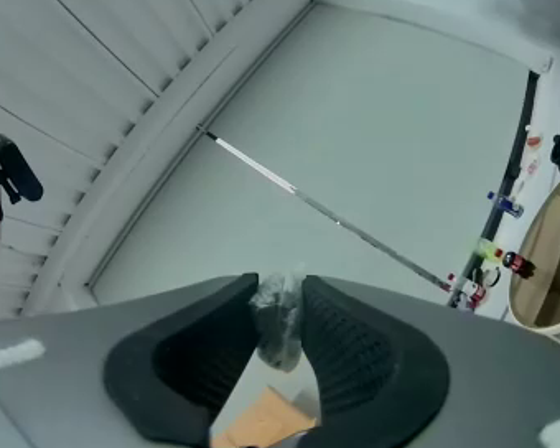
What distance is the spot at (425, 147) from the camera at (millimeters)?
About 1339 millimeters.
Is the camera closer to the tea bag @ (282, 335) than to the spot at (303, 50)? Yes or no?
Yes.
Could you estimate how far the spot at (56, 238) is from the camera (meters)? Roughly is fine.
Its depth is about 1.80 meters.
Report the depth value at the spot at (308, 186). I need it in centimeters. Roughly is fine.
Somewhere near 154 centimeters.
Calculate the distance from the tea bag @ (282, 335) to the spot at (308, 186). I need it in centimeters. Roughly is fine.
Somewhere around 146 centimeters.
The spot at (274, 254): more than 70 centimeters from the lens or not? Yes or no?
Yes.
